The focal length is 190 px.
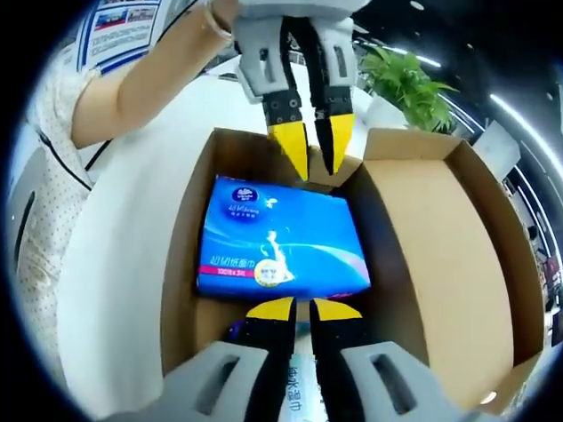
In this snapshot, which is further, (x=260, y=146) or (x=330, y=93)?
(x=260, y=146)

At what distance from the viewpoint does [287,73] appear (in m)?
0.098

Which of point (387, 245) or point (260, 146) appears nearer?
point (387, 245)

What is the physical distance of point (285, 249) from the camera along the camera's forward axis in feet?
0.423

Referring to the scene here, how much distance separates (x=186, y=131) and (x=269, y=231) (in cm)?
25.3

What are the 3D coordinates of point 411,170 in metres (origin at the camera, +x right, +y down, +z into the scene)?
(0.140, -0.046, 0.164)

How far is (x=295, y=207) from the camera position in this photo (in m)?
0.154

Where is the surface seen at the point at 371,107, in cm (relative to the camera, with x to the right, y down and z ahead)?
(31.2, -37.7, 53.5)

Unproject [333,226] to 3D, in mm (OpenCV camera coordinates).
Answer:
(45, 14, 154)

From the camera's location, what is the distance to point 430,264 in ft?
0.345

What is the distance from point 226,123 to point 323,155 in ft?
0.813

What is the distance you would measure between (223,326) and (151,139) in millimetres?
289

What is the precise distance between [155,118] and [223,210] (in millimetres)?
305

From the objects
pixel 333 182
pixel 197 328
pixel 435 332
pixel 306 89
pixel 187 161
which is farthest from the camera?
pixel 306 89

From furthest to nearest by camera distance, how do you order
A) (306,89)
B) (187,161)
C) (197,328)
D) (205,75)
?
(306,89) > (205,75) > (187,161) > (197,328)

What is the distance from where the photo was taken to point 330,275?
126mm

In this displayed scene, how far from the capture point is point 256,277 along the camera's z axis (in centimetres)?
11.3

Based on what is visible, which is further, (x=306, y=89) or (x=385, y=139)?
(x=306, y=89)

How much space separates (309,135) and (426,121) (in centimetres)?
43.1

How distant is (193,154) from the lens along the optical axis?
240 mm

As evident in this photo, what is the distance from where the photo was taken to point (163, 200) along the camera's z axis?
184 mm

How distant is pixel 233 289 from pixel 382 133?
18.8 cm

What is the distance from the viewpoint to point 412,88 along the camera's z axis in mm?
367
